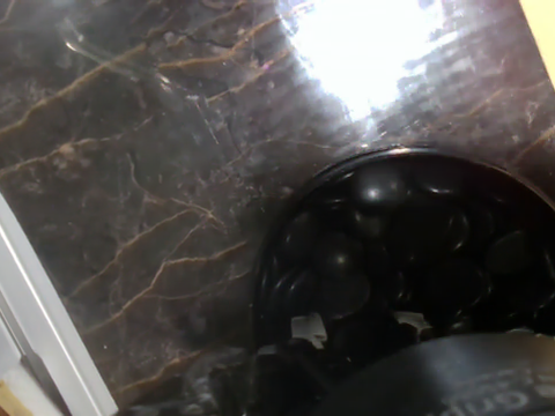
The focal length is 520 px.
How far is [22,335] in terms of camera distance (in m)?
0.280

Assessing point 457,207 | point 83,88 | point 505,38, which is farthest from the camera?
point 83,88

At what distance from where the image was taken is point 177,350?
10.68 inches

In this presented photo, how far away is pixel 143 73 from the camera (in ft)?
0.820

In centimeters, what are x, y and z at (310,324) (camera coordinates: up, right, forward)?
(-4.7, 1.3, 21.1)

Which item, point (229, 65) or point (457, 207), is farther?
point (229, 65)

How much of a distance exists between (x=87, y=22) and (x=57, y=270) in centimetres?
12.6

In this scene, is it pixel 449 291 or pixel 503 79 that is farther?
pixel 503 79

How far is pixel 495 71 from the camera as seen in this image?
0.235 m

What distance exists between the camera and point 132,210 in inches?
10.30

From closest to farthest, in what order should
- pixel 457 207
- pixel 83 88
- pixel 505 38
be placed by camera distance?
1. pixel 457 207
2. pixel 505 38
3. pixel 83 88

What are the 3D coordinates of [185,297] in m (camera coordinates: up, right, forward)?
(-0.046, -0.047, 0.266)

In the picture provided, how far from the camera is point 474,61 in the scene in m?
0.235

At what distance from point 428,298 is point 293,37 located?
13.0cm

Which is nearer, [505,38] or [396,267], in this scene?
[396,267]

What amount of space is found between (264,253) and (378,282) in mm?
47

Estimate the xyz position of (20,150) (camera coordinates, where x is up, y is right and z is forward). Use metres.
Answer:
(0.029, -0.130, 0.262)

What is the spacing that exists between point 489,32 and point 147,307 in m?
0.208

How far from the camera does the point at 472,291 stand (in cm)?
20.7

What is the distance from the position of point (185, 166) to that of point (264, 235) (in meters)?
0.051

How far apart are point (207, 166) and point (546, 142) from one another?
0.155m

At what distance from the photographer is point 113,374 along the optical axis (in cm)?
27.7

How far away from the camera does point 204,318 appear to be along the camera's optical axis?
0.876 feet
